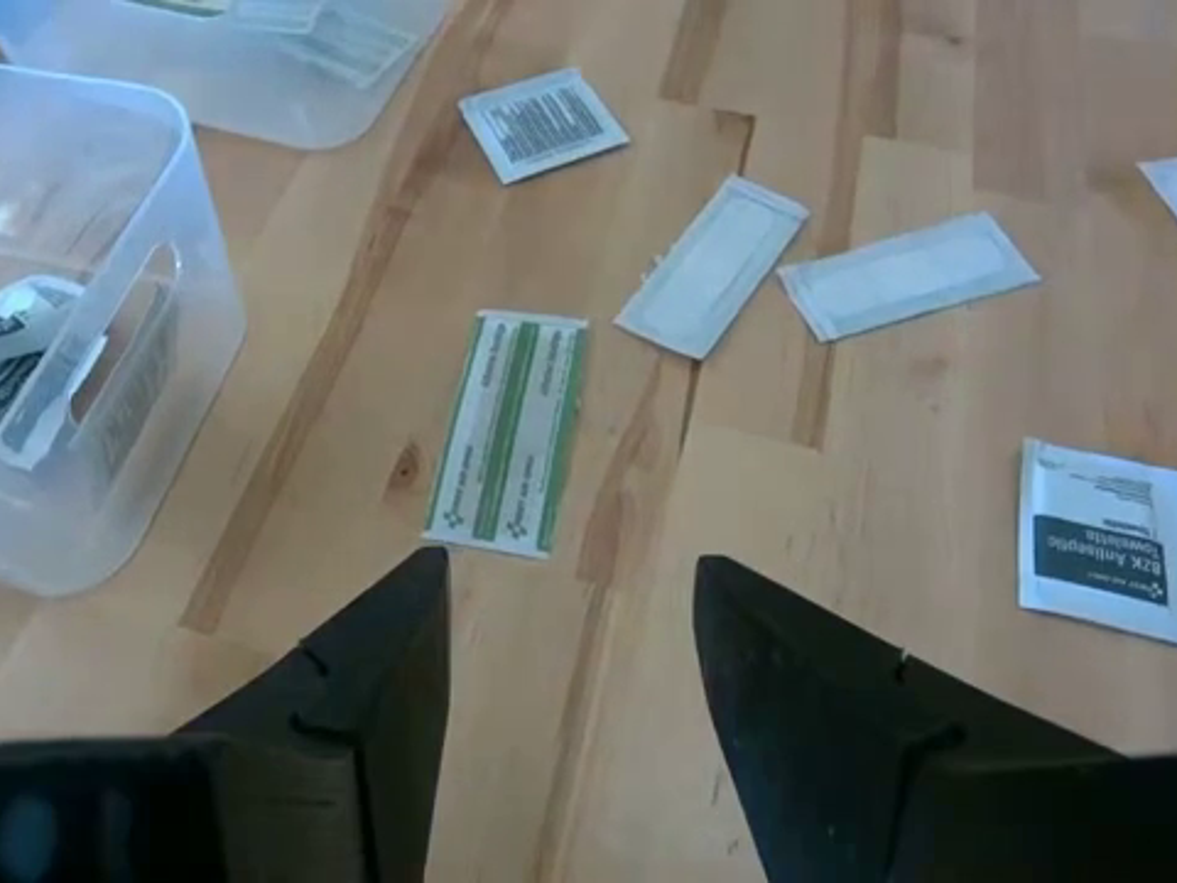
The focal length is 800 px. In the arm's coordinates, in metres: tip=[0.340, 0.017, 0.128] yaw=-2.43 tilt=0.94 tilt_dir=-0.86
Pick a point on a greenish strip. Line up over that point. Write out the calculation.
Greenish strip: pixel (506, 428)
Where the gripper would land: (548, 773)
Error right in the picture ~ -0.011 m
Error up in the picture ~ 0.106 m
Picture right, in the arm's axes = (cos(yaw), sin(yaw)) = (cos(-2.43), sin(-2.43)) = (-0.757, -0.653)
Picture up, in the arm's axes = (-sin(yaw), cos(yaw)) = (0.653, -0.757)
Move = error right * picture right + error up * picture up = -0.011 * (-0.757, -0.653) + 0.106 * (0.653, -0.757) = (0.078, -0.073) m
Goal = tip + move = (0.340, 0.017) + (0.078, -0.073) = (0.418, -0.056) m
Distance to move = sqrt(0.078**2 + (-0.073)**2) = 0.107 m
Already lined up (within 0.02 m)? 0.107 >= 0.02, so no
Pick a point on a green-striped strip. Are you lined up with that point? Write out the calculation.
Green-striped strip: pixel (440, 474)
Where the gripper would land: (548, 773)
Error right in the picture ~ -0.033 m
Error up in the picture ~ 0.089 m
Picture right, in the arm's axes = (cos(yaw), sin(yaw)) = (cos(-2.43), sin(-2.43)) = (-0.757, -0.653)
Picture up, in the arm's axes = (-sin(yaw), cos(yaw)) = (0.653, -0.757)
Move = error right * picture right + error up * picture up = -0.033 * (-0.757, -0.653) + 0.089 * (0.653, -0.757) = (0.083, -0.046) m
Goal = tip + move = (0.340, 0.017) + (0.083, -0.046) = (0.423, -0.029) m
Distance to move = sqrt(0.083**2 + (-0.046)**2) = 0.095 m
Lined up (within 0.02 m)? 0.095 >= 0.02, so no
